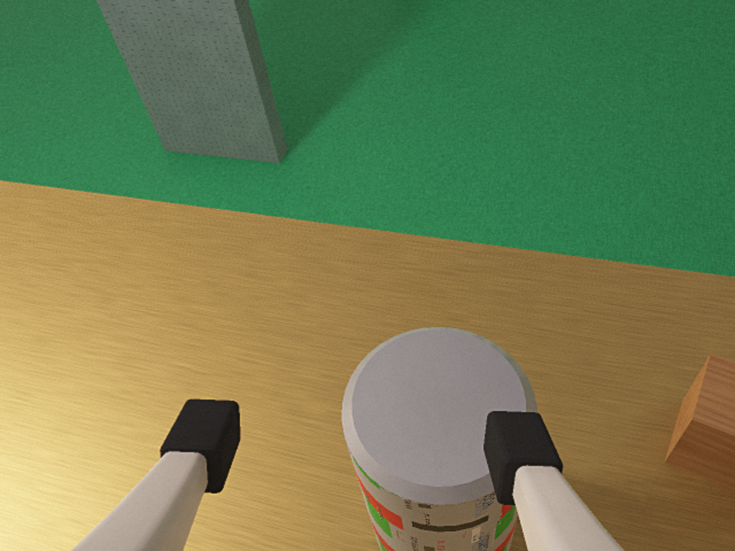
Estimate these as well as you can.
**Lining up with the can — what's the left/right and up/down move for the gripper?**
0.021 metres right and 0.052 metres down in the gripper frame.

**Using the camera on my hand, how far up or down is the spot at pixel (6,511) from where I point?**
Looks like 0.165 metres down.

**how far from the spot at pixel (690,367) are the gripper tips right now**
0.287 metres, roughly.

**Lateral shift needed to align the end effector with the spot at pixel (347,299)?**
0.016 metres left, more or less.

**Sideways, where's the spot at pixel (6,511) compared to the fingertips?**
Best guess: 0.194 metres left.

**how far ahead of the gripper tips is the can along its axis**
About 0.071 metres, forward only.

